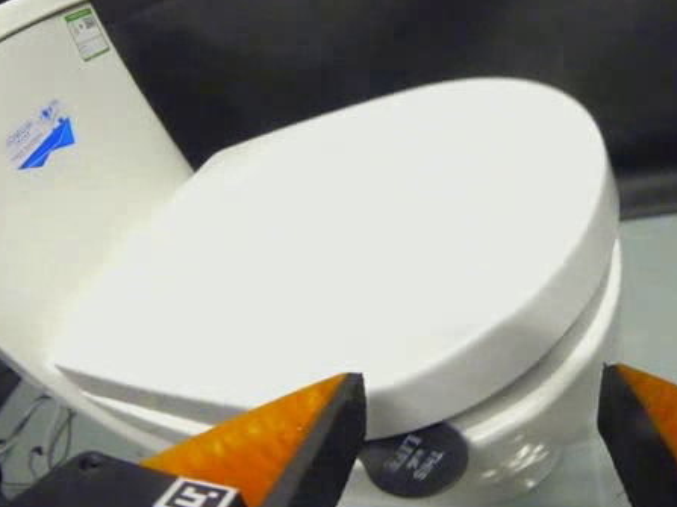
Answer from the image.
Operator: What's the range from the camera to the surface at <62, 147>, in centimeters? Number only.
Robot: 40.4
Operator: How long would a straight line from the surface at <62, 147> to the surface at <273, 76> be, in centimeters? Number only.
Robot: 41.2
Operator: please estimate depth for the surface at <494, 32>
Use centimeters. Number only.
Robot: 58.5
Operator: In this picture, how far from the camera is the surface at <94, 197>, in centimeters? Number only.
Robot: 43.0
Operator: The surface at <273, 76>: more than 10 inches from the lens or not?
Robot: Yes.
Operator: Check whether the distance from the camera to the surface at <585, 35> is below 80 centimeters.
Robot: Yes.
